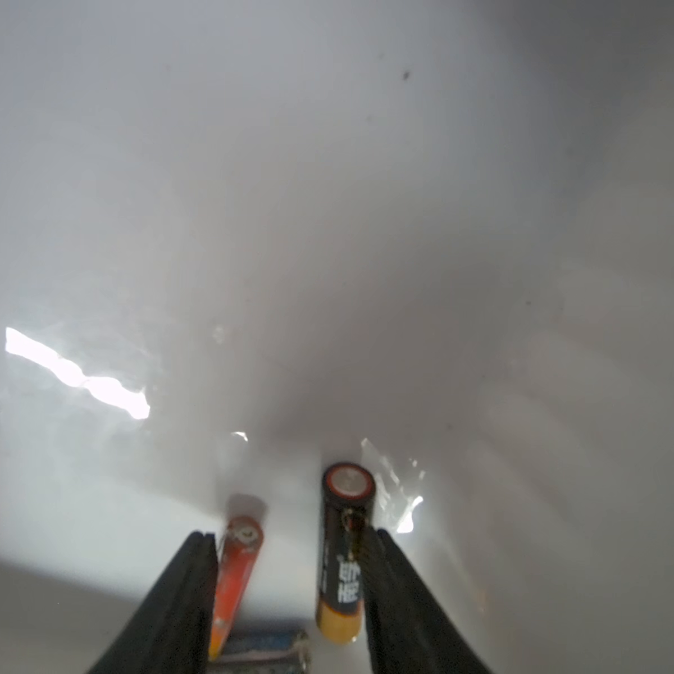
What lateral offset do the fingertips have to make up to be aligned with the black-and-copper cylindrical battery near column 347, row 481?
Around 1.4 centimeters to the right.
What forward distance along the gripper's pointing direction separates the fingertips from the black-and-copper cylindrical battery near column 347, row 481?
0.9 centimeters from the fingertips.
